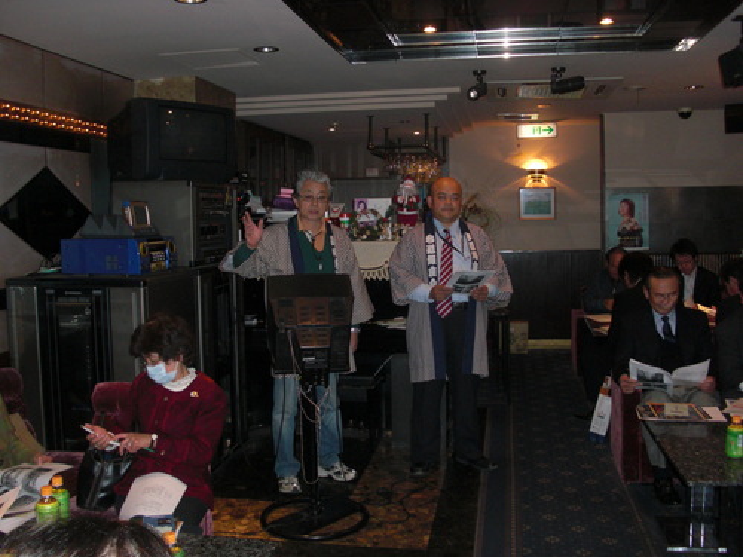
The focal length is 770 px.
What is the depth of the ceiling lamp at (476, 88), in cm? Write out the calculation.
Opposite edges: (476, 69), (476, 100)
True size ≈ 20.4 cm
Apparent size = 100 − 69 = 31 px
Depth = focal length × true size / apparent size = 770 × 20.4 / 31 = 506.7 cm
